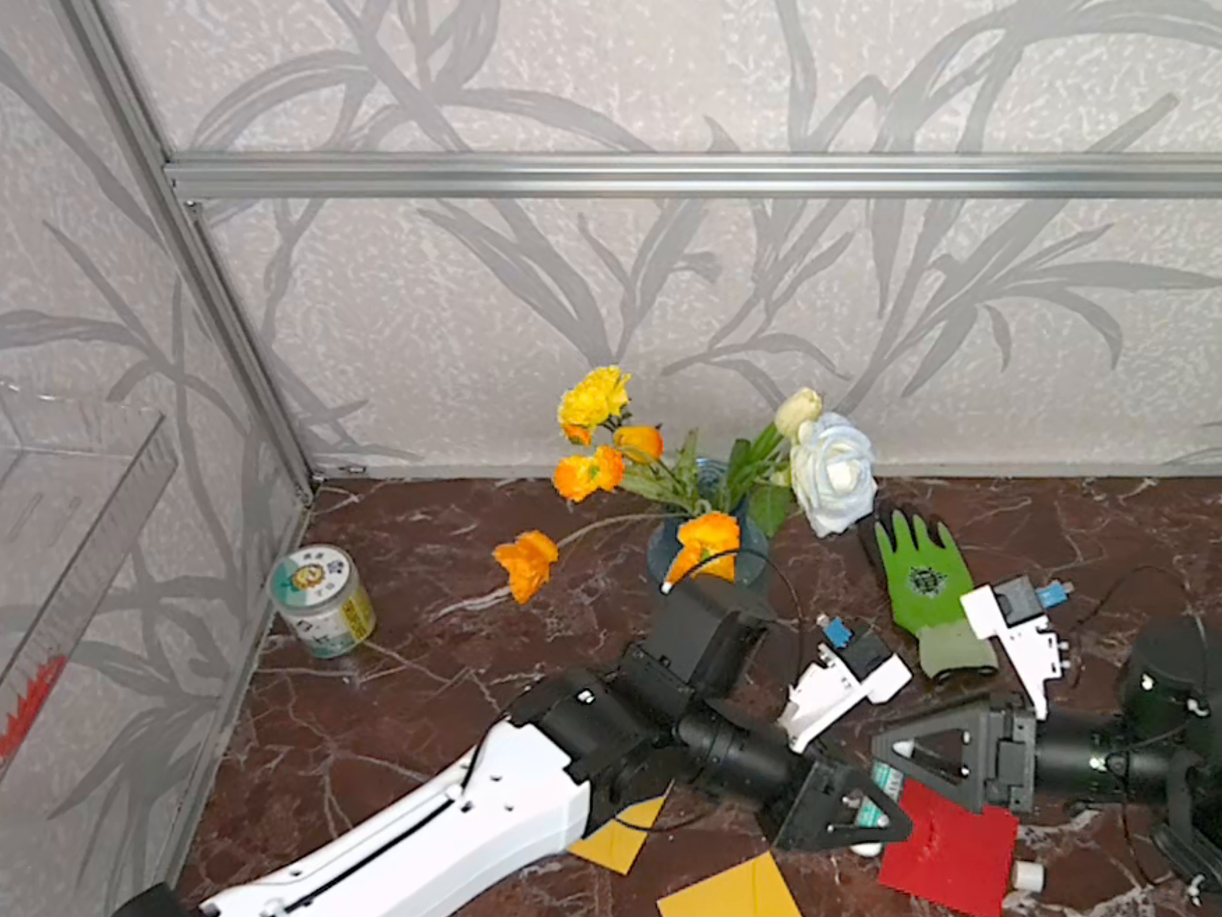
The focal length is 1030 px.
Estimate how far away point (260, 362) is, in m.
1.114
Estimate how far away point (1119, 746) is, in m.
0.635
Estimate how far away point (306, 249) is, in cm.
103.9
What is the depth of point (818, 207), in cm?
101.2
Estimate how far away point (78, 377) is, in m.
0.877
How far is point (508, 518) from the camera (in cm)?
119.8
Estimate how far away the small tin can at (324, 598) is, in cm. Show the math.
Physical size ≈ 11.9 cm
Endpoints: (290, 550), (359, 646)
Size in the image = sqrt((359 - 290)^2 + (646 - 550)^2) = 118 px
Distance from the camera = focal length * physical size / size in the image = 1030 * 11.9 / 118 = 103.9 cm
